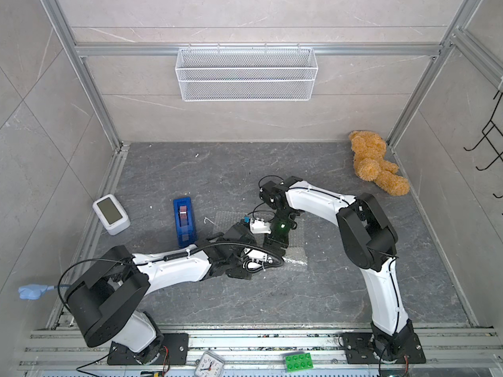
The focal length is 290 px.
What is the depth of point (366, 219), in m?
0.62
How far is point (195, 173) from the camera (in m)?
1.13
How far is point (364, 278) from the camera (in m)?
0.63
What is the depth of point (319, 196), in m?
0.66
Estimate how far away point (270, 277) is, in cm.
87.5
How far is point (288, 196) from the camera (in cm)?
72.3
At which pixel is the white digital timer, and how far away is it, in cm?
(111, 213), 96.6 cm
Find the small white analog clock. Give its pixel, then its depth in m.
(209, 367), 0.708 m
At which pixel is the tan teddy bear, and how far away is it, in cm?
(366, 160), 96.7 cm
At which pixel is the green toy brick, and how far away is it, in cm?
(301, 362), 70.1 cm
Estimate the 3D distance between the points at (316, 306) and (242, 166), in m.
0.56
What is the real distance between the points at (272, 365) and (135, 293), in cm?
49.4
